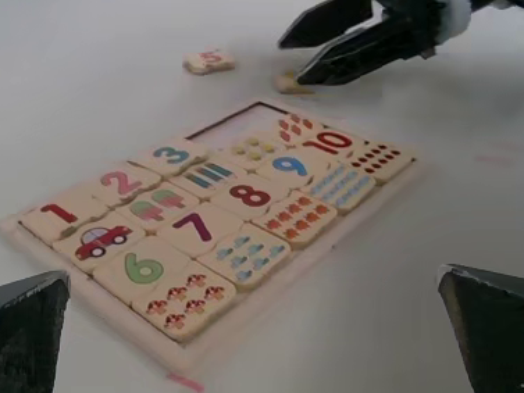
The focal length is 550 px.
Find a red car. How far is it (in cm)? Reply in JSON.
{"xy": [97, 238], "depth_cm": 25.3}
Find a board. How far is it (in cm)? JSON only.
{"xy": [191, 236], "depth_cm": 25.2}
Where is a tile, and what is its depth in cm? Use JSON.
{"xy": [249, 254], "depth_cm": 24.2}
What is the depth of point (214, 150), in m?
0.32
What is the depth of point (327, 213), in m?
0.27
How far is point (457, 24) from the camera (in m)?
0.36
